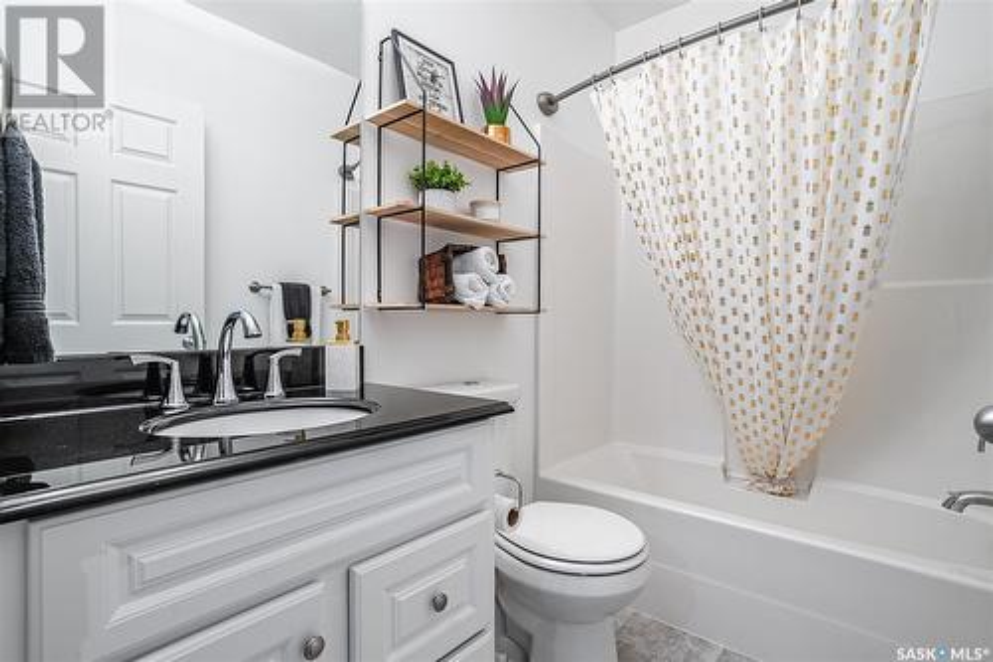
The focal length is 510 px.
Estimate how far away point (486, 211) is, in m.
1.61
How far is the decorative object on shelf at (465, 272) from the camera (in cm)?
150.2
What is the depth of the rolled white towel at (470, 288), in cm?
151.3
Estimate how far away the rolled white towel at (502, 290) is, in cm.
160.2
